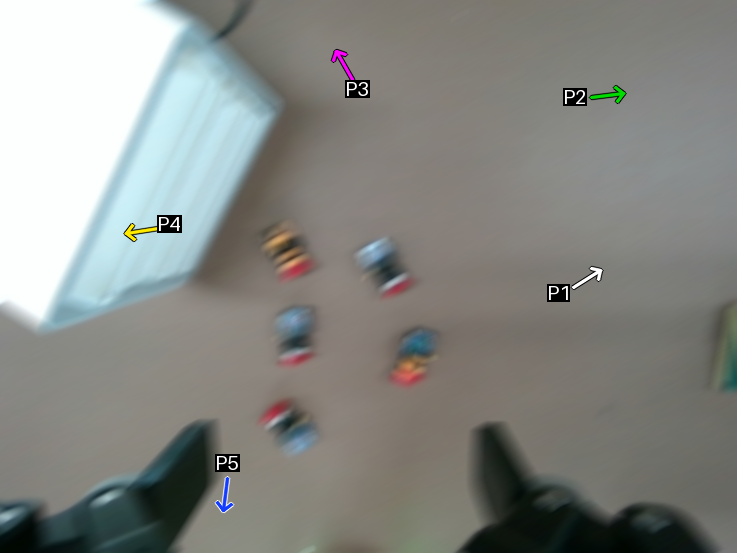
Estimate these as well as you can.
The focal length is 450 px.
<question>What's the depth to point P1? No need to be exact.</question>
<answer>64cm</answer>
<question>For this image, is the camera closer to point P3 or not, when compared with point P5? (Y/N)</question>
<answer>Y</answer>
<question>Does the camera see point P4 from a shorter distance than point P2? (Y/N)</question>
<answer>Y</answer>
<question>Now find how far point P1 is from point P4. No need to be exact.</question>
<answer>60cm</answer>
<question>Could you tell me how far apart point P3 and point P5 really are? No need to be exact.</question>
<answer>71cm</answer>
